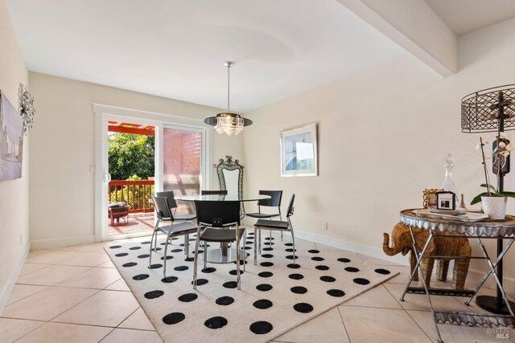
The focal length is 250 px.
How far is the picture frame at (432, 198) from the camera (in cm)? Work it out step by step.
Endpoints: (432, 188), (432, 207)
True size ≈ 16.2 cm
Apparent size = 207 − 188 = 19 px
Distance = focal length × true size ÷ apparent size = 250 × 16.2 ÷ 19 = 213.2 cm
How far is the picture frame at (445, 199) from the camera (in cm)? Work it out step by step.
Endpoints: (436, 200), (456, 200)
True size ≈ 13.8 cm
Apparent size = 456 − 436 = 20 px
Distance = focal length × true size ÷ apparent size = 250 × 13.8 ÷ 20 = 172.5 cm
